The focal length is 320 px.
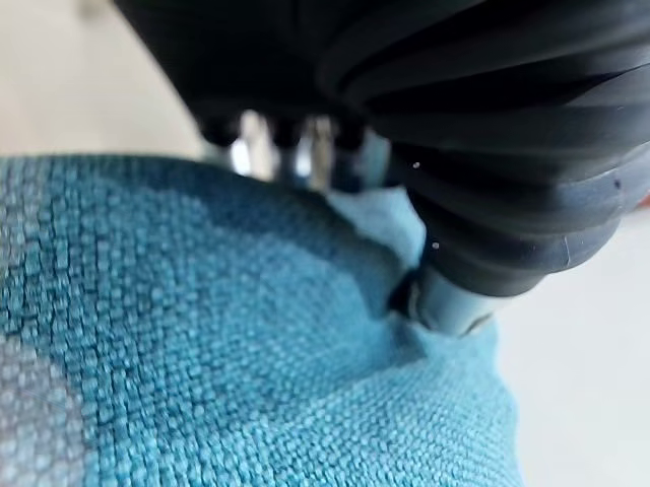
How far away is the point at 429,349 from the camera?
10.2cm

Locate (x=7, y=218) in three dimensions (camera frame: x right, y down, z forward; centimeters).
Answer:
(-7.0, -0.9, 6.8)

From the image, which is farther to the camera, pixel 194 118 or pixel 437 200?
pixel 194 118

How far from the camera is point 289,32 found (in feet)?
0.202

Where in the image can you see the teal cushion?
(204, 336)

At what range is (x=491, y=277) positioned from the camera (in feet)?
0.240

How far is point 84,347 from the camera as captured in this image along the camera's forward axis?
6.6 centimetres

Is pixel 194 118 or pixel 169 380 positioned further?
pixel 194 118

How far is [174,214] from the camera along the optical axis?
0.082m

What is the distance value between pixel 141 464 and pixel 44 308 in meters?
0.038

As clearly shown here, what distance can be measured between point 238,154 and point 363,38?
6.5 centimetres

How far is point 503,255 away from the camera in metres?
0.068

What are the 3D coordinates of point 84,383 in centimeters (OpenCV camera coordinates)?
(-5.0, 2.4, 6.4)

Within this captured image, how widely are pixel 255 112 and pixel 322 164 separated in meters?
0.028

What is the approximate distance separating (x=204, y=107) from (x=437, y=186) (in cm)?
6.6

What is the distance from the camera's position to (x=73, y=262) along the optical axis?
0.070m

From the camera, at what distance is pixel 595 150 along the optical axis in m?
0.047
